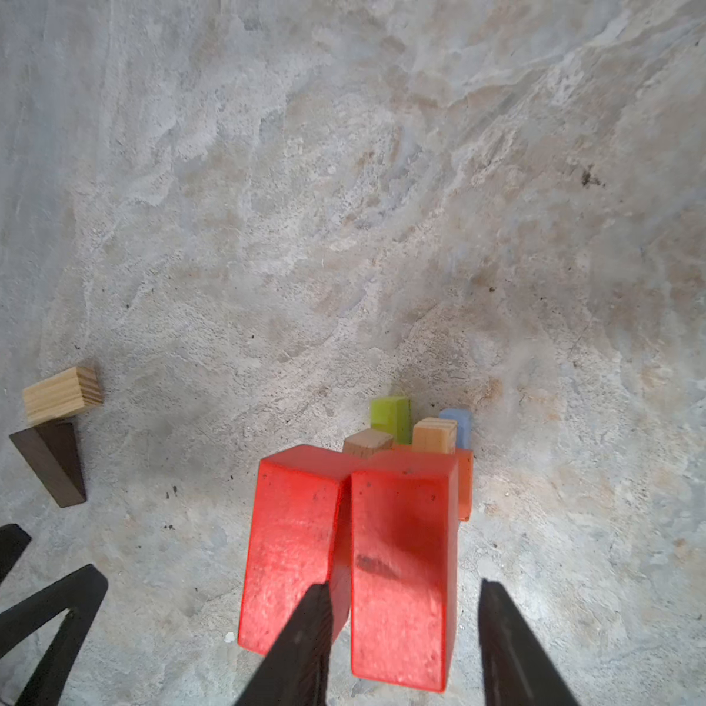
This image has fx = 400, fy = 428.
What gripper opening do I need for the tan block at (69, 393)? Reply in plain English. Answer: To grasp the tan block at (69, 393), the gripper must open about 31 mm.
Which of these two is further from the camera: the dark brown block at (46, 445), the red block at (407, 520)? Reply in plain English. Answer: Measured from the camera, the farther of the dark brown block at (46, 445) and the red block at (407, 520) is the dark brown block.
